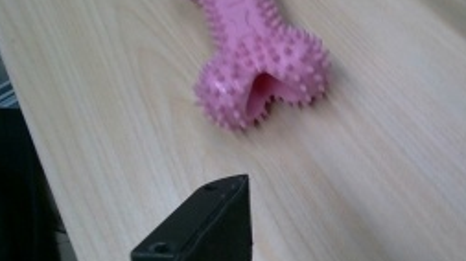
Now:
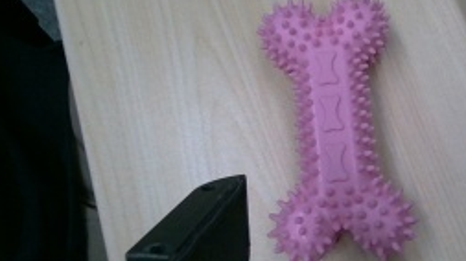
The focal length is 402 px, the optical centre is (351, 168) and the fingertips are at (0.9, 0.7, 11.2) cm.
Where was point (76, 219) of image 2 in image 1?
[43, 237]
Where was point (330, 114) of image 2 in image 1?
out of view
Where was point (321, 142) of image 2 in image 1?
[226, 15]
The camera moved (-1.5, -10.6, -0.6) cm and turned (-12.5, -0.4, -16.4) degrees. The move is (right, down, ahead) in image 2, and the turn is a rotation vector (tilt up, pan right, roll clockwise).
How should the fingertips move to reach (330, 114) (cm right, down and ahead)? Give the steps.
Same point in image 1: out of view, so can't triangulate
Depth by eye ~ 16.3 cm
Right of the camera = (x - centre x) * depth / focal length = (330 - 351) * 16.3 / 402 = -0.9 cm
Down from the camera = (y - centre y) * depth / focal length = (114 - 168) * 16.3 / 402 = -2.2 cm
From the fingertips = (right, down, depth) - fingertips = (-0.9, -2.2, 16.3) - (0.9, 0.7, 11.2) = (-1.8, -2.9, 5.1) cm
Between the fingers? no
